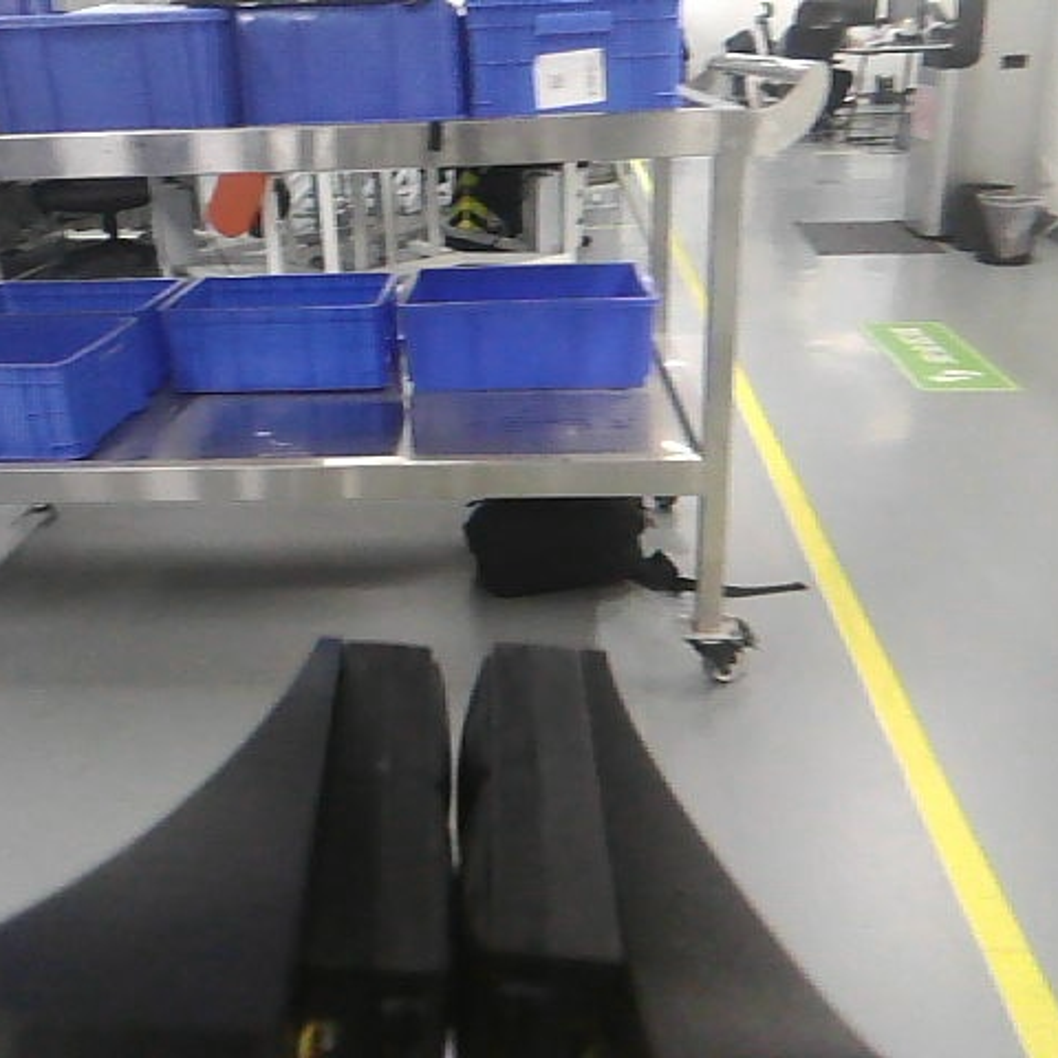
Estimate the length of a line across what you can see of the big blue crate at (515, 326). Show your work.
Real span ≈ 43.7 cm
Edges: (402, 328), (651, 325)
Apparent span = sqrt((651 - 402)^2 + (328 - 325)^2) = 249 px
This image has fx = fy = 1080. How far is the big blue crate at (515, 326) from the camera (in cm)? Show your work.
Distance from the camera = focal length * real span / apparent span = 1080 * 43.7 / 249 = 189.5 cm
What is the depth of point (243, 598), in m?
2.044
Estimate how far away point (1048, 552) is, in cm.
209.6
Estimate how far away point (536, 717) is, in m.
0.096
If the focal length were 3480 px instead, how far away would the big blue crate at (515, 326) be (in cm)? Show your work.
Distance from the camera = focal length * real span / apparent span = 3480 * 43.7 / 249 = 610.7 cm
